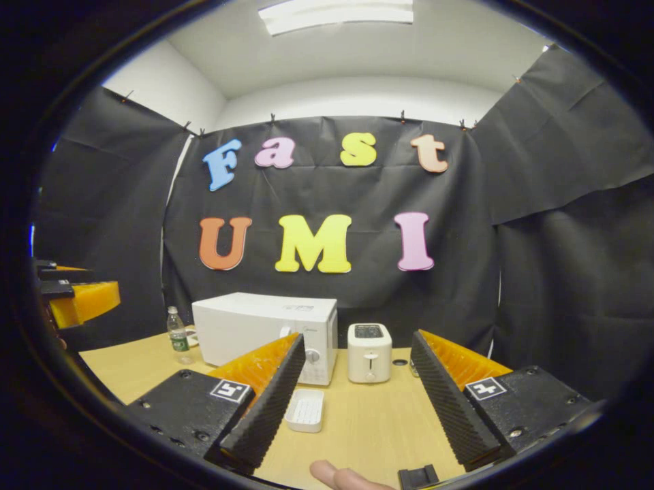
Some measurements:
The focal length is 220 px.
**Question:** Say the depth of the spot at pixel (404, 338).
**Answer:** The spot at pixel (404, 338) has a depth from the camera of 87.9 cm.

**Question:** Please determine how far apart the small white ridged tray at (306, 410) and the microwave at (258, 327) are.
**Answer:** The distance separating the small white ridged tray at (306, 410) and the microwave at (258, 327) is roughly 27.9 cm.

**Question:** Is the white toaster at (368, 350) nearer to the camera than the small white ridged tray at (306, 410), or the other way round?
**Answer:** In the depth comparison of the small white ridged tray at (306, 410) and the white toaster at (368, 350), the closer one is the small white ridged tray.

**Question:** Compute the depth of the microwave at (258, 327) in camera coordinates.
**Answer:** Measured from the camera, the microwave at (258, 327) is 53.7 cm away.

